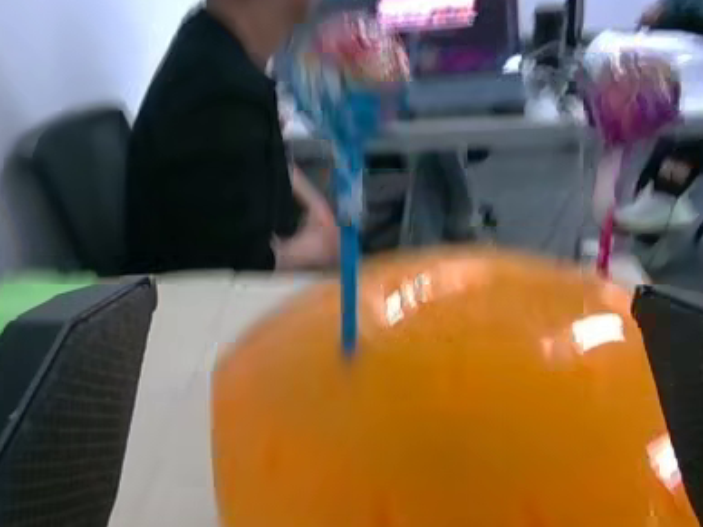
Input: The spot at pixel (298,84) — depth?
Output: 160 millimetres
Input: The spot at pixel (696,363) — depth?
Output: 88 millimetres
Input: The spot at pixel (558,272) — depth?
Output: 203 millimetres
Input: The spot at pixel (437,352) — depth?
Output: 165 millimetres
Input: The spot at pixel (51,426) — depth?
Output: 68 millimetres
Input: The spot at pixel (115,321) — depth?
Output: 86 millimetres
